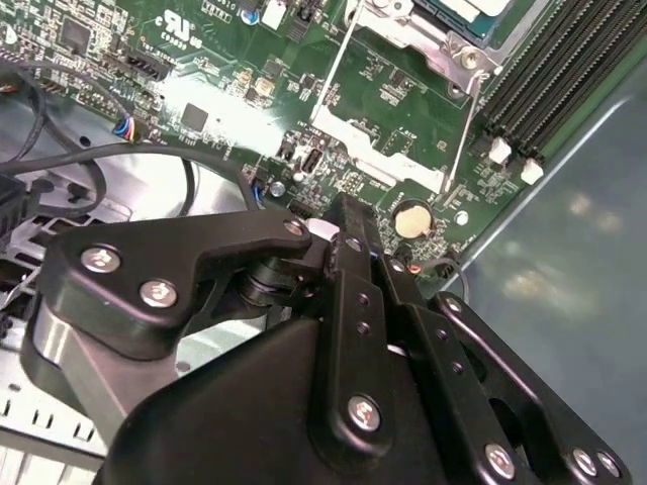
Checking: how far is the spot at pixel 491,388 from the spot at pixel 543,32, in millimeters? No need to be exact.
156 millimeters.
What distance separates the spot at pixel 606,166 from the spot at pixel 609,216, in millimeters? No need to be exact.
26 millimeters.
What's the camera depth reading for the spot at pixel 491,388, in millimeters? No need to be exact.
102 millimeters.
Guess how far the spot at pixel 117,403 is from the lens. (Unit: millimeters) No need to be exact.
61 millimeters.
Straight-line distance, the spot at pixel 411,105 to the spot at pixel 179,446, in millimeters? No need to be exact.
177 millimeters.
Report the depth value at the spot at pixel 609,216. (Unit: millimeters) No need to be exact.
163 millimeters.
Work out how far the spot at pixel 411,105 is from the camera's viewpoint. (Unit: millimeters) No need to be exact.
191 millimeters.
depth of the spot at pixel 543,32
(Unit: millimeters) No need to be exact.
172 millimeters.
